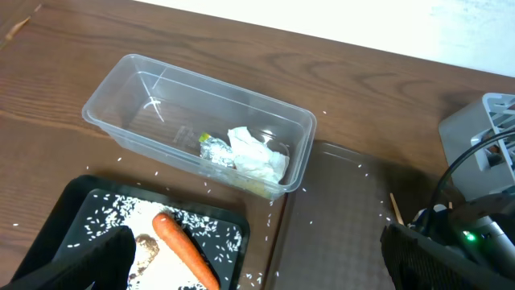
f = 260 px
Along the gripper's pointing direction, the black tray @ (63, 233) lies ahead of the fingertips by 20.7 cm.
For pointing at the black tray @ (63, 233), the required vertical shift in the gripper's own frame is down.
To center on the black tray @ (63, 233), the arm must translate left.
